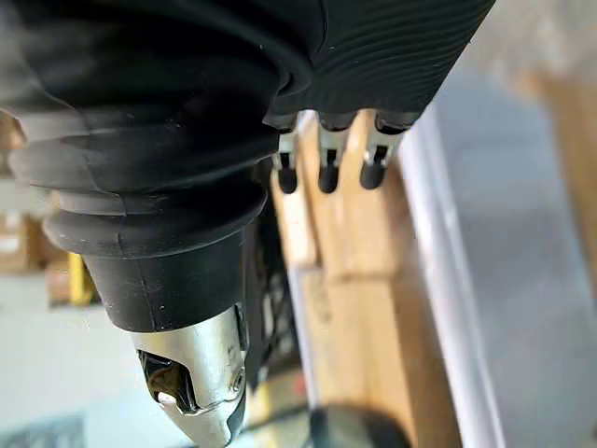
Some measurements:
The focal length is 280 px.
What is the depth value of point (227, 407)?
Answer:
0.090 m.
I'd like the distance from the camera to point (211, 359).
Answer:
0.081 m.
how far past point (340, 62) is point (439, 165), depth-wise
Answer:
0.288 m.
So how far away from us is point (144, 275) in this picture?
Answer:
0.063 m.
